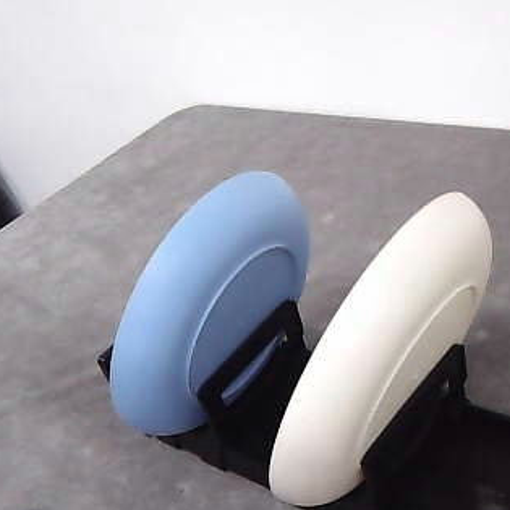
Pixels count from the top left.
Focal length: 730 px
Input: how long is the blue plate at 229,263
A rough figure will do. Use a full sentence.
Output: The physical length of the blue plate at 229,263 comes to roughly 18 centimeters.
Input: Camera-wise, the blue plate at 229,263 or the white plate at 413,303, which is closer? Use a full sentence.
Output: In the comparison between the blue plate at 229,263 and the white plate at 413,303, the closer to the camera is the white plate.
